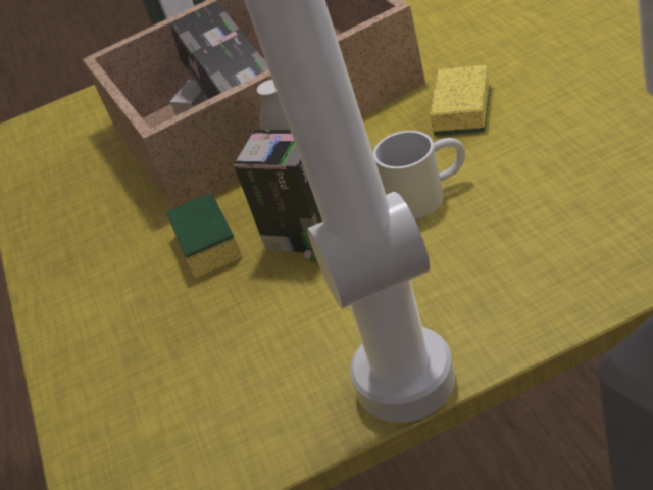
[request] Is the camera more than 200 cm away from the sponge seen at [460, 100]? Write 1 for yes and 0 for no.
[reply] 0
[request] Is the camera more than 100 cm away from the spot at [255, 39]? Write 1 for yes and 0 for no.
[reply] 1
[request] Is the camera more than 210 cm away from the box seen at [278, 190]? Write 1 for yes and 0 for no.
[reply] 0
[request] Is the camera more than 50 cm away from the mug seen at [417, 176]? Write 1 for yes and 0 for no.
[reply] 1
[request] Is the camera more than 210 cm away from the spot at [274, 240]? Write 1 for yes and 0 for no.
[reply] 0
